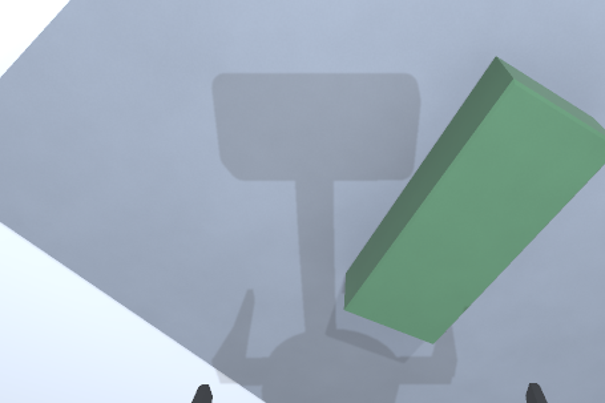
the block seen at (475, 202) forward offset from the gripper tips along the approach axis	7.1 centimetres
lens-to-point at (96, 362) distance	29.4 centimetres
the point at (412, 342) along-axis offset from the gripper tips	10.2 centimetres
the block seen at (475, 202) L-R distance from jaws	Right: 4.3 centimetres
